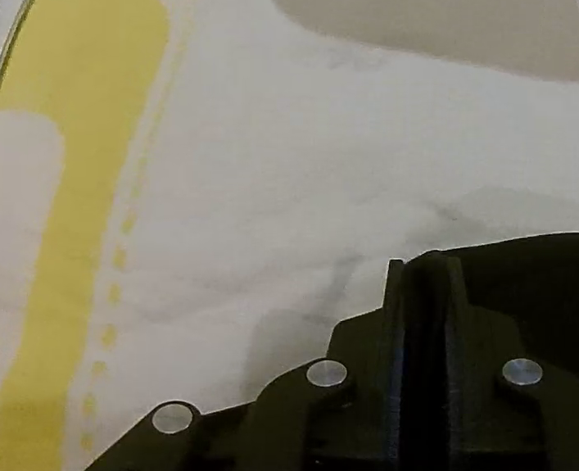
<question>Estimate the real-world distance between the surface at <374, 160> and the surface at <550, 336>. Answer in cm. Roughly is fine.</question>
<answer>9</answer>
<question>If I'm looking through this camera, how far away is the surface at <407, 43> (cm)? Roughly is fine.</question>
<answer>22</answer>
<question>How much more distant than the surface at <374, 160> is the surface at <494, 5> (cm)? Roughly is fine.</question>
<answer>6</answer>
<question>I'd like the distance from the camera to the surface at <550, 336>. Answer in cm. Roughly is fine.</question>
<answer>15</answer>
